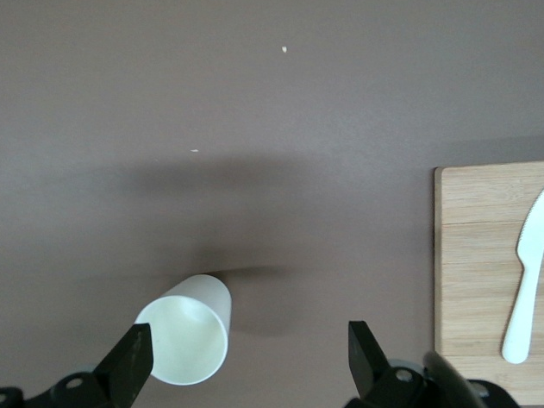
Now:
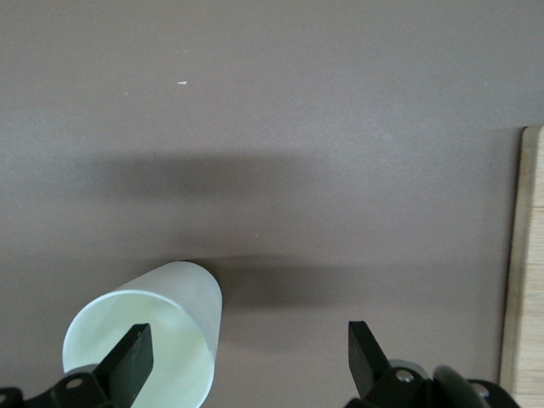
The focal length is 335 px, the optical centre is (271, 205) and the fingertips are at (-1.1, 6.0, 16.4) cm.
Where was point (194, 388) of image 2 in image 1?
[210, 364]
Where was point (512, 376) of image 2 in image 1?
[440, 343]
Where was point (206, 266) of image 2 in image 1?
[218, 274]
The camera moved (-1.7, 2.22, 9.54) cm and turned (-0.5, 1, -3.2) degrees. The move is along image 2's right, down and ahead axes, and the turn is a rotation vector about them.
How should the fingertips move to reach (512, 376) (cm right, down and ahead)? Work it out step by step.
Same point in image 1: (440, 343)
Lens distortion: small
Corrected for the turn = (440, 343) rotated by (0.5, -1, 3.2) degrees = (424, 347)
Shift in x = 424 - 512 = -88 px
Pixels from centre = 424 - 271 = 153 px
Depth = (focal length * move right - pixels from centre * move ahead) / shift = (335 * (-1.7) - 153 * 9.54) / (-88) = (-569.5 - 1459.62) / (-88) = -2029.12 / (-88) = 23.1 cm
Right of the camera ≈ 16.8 cm
Down from the camera ≈ 11.9 cm
From the fingertips = (right, down, depth) - fingertips = (16.8, 11.9, 23.1) - (-1.1, 6.0, 16.4) = (17.9, 5.9, 6.7) cm
Between the fingers? no
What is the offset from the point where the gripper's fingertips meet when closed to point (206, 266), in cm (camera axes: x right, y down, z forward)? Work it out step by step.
Same point in image 1: (218, 274)
Lens distortion: small
Corrected for the turn = (218, 274) rotated by (0.5, -1, 3.2) degrees = (208, 268)
Shift in x = 208 - 206 = 2 px, too small to triangulate
Depth ≈ 23.9 cm
Right of the camera = (x - centre x) * depth / focal length = (206 - 271) * 23.9 / 335 = -4.6 cm
Down from the camera = (y - centre y) * depth / focal length = (266 - 205) * 23.9 / 335 = 4.4 cm
From the fingertips = (right, down, depth) - fingertips = (-4.6, 4.4, 23.9) - (-1.1, 6.0, 16.4) = (-3.5, -1.6, 7.5) cm
Between the fingers? no
